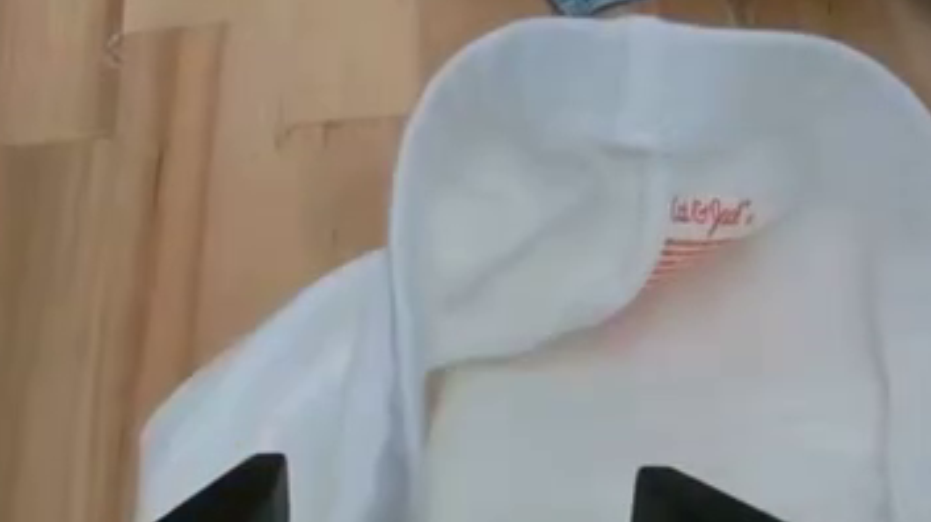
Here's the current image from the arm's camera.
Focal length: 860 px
Prompt: To line up sideways with the white garment at <647, 423>, should the gripper move to the left or to the right?
1) left
2) right
Response: 2)

Prompt: Which sideways direction should the gripper take to stay clear of the orange-lettered neck label at <718, 228>?
1) left
2) right
Response: 1)

